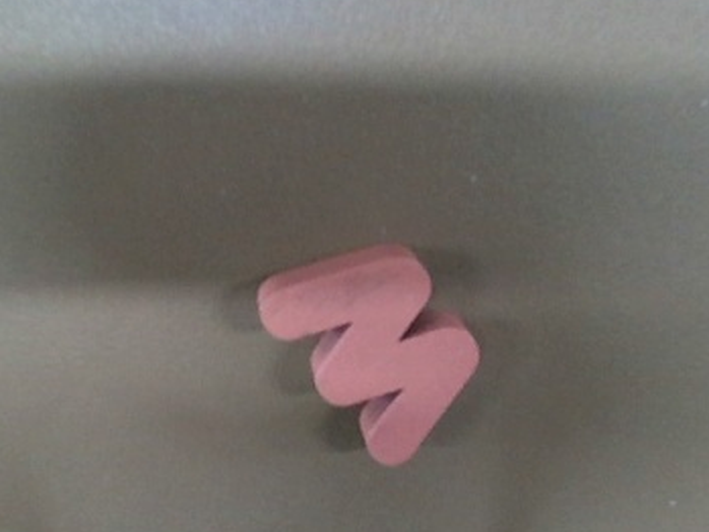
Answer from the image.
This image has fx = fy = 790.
> In this picture, how far from the camera is the pink letter at (372, 352)? Tell me briefly.
Around 0.120 meters.
> how far between the pink letter at (372, 352) and the spot at pixel (462, 264)
Tell me briefly.
About 0.020 meters apart.
> From where this photo was taken, how far away is the spot at pixel (462, 264)? Tell me briefly.
Looks like 0.125 meters.
